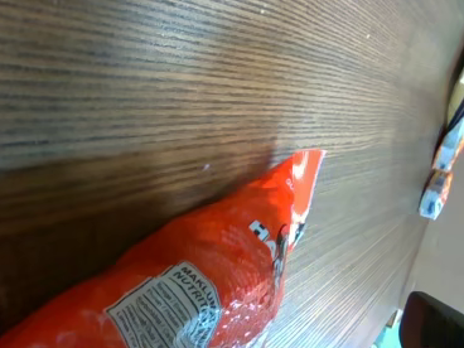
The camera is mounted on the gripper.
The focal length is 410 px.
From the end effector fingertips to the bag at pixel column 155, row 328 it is 0.9 cm.
